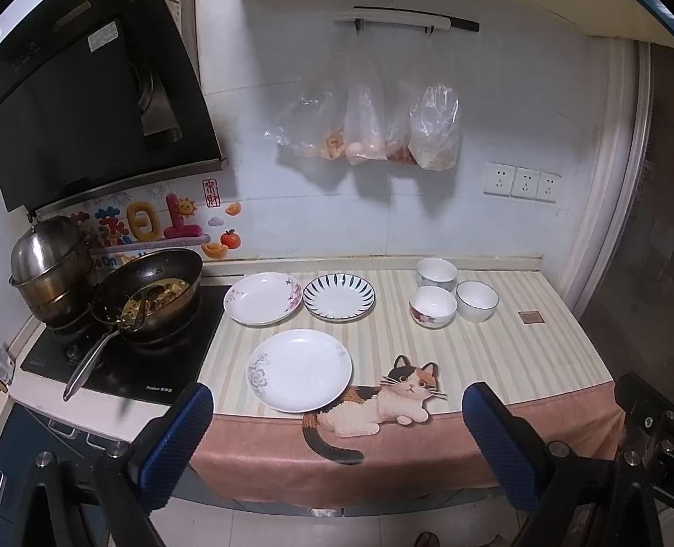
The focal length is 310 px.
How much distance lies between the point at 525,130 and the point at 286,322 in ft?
2.601

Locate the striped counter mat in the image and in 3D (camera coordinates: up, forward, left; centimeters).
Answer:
[508, 351], at (-17.2, 60.7, -39.5)

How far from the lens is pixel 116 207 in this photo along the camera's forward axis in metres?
0.742

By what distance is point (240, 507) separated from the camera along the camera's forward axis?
2.745ft

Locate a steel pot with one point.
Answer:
(51, 266)

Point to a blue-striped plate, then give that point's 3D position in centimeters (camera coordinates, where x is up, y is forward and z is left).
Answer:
(339, 296), at (-5.9, 78.2, -0.7)

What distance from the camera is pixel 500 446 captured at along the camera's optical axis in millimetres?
74

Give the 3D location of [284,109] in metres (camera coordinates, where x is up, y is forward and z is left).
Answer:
(0.346, 0.571, 0.109)

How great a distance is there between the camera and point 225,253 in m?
0.856

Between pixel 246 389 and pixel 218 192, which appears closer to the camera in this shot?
pixel 246 389

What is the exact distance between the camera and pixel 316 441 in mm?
461

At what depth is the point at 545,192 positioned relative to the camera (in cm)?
72.7

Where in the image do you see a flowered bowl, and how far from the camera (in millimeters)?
[432, 306], 693 millimeters

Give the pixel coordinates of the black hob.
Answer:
(145,366)

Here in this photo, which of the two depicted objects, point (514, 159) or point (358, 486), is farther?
point (514, 159)

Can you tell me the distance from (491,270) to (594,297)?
36.3 centimetres

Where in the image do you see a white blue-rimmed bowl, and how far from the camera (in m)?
[477,301], 0.713 m

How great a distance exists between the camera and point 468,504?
87.0 cm

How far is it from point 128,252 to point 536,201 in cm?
127.3

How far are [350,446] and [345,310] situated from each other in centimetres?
34.6

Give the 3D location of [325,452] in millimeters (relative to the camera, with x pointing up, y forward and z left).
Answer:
(-295, 443, 19)

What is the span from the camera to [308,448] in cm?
44.9

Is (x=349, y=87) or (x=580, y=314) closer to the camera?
(x=349, y=87)
